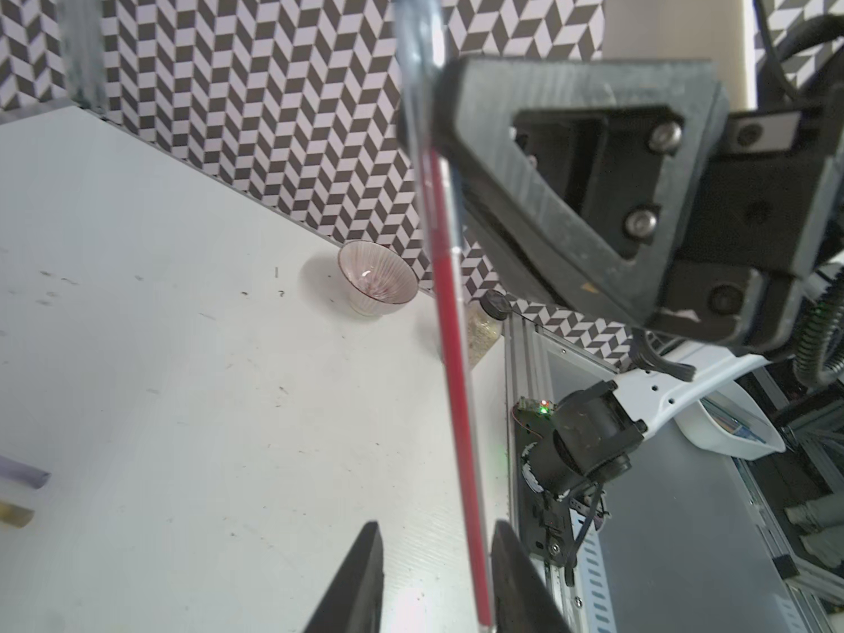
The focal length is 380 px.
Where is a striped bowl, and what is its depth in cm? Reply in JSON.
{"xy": [377, 272], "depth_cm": 55.2}
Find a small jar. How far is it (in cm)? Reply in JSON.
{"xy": [482, 333], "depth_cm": 50.9}
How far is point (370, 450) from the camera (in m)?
0.406
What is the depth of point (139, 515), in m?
0.282
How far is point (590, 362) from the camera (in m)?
0.744
